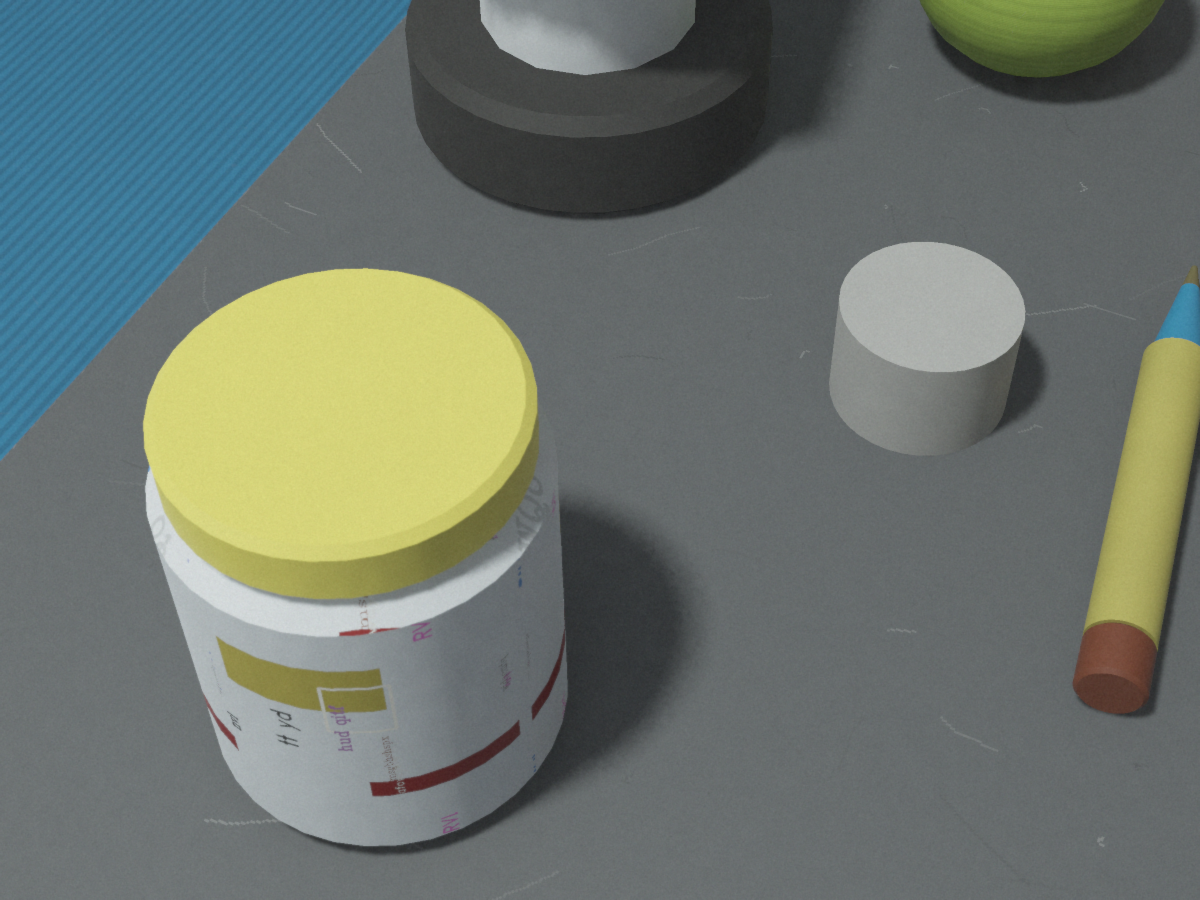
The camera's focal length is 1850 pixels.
check: width of the jar at 364,550 < 4 centimeters?
Options: No | Yes
=> No
how long is the thing, the jar at 364,550
Options: 12 centimeters | 25 centimeters
=> 12 centimeters
How much distance lies between the jar at 364,550 and the cylinder at 925,347, point to point?
Options: 18 centimeters | 26 centimeters
=> 18 centimeters
I'd like to know the width of the cylinder at 925,347.
Options: 3 centimeters | 4 centimeters | 2 centimeters
=> 4 centimeters
